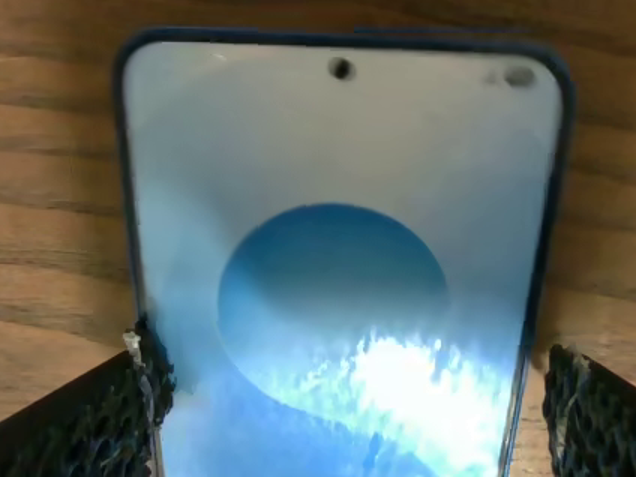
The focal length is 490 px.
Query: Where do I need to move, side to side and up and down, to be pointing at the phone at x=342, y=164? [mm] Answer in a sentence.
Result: Depth aside, aligning with the phone needs a move of 2 mm to the left and 41 mm up.
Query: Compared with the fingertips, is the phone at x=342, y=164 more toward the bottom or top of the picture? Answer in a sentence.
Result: The phone at x=342, y=164 is nearer the top of the picture than the fingertips.
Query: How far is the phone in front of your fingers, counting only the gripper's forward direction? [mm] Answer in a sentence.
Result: The fingertips would draw even with the phone after a forward move of 9 mm.
